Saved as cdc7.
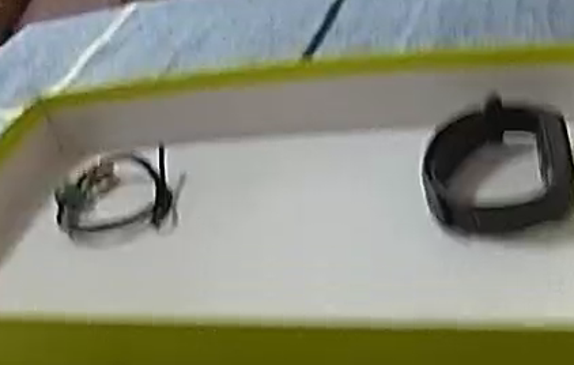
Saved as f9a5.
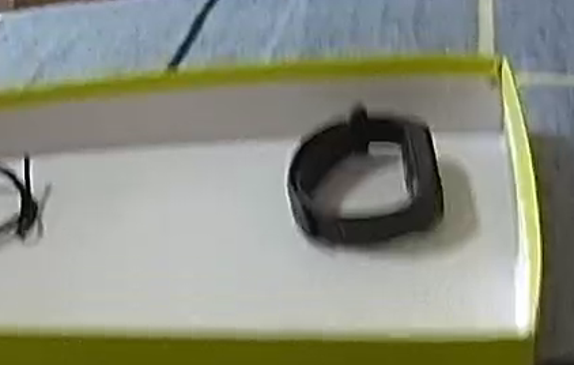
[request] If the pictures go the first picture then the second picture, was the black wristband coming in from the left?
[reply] No.
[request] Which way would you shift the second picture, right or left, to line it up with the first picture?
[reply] Right.
